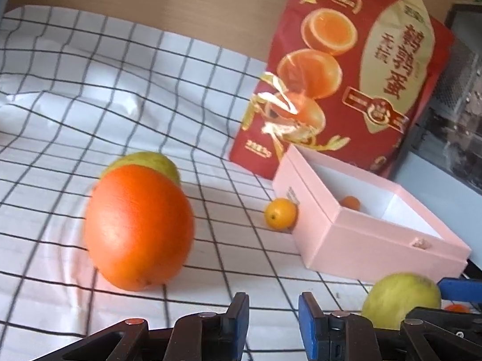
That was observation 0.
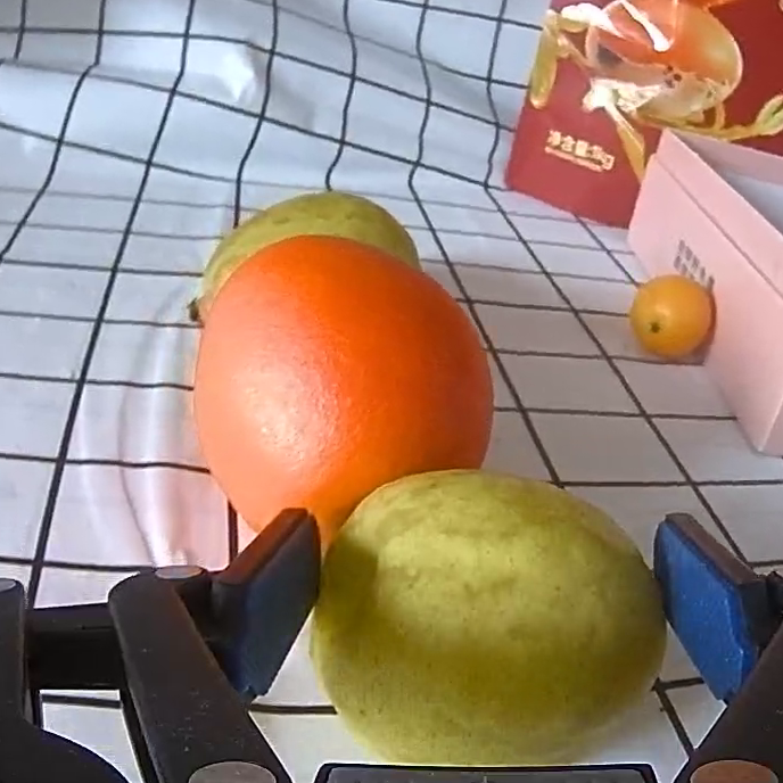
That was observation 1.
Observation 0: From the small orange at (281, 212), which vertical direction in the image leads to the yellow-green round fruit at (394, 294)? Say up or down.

down

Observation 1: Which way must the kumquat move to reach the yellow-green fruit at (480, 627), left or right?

left

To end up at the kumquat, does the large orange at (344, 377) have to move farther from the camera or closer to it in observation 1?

farther

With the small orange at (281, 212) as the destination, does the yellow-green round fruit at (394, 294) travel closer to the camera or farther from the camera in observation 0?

farther

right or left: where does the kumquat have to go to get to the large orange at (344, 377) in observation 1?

left

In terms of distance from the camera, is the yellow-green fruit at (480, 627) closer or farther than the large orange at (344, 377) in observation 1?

closer

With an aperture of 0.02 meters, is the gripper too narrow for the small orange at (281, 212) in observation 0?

yes

